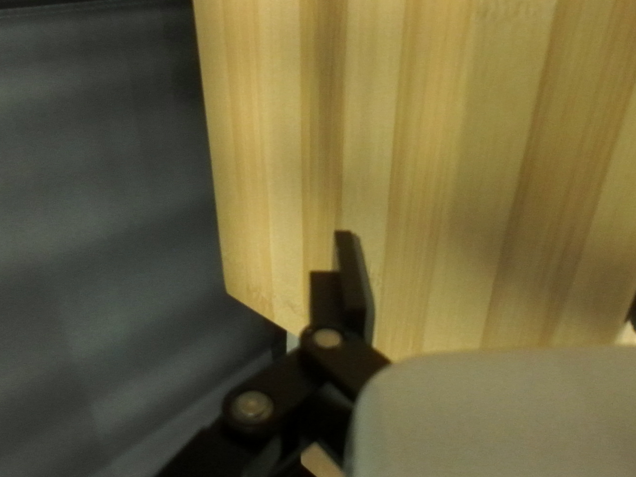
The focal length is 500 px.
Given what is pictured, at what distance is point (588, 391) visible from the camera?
7.7 centimetres

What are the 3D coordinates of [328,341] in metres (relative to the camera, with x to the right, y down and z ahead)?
(0.002, 0.022, 0.110)

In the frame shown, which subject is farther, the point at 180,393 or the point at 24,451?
the point at 180,393

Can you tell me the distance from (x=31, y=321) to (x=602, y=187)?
0.444m

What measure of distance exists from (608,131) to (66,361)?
0.483 meters

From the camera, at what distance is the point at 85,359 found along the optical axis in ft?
1.587

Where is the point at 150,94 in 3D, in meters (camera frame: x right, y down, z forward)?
(-0.147, -0.126, 0.432)

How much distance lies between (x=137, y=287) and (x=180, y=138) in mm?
157

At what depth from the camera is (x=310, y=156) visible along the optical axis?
0.687 ft

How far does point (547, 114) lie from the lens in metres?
0.142

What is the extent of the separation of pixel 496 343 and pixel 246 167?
0.442 feet

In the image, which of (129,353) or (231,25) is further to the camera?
(129,353)

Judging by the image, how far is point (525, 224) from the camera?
0.158 m

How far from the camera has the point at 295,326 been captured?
124mm

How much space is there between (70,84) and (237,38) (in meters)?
0.230

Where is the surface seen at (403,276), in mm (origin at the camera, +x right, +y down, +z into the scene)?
(33, 15, 198)

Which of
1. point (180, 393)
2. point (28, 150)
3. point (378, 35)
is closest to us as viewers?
point (378, 35)

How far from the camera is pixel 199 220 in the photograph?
0.531 metres

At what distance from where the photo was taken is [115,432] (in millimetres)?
555

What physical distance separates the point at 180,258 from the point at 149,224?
6.2 cm

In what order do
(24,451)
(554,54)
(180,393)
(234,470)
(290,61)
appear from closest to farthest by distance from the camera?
(234,470), (554,54), (290,61), (24,451), (180,393)

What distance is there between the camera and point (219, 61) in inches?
8.88

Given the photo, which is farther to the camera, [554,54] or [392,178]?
[392,178]
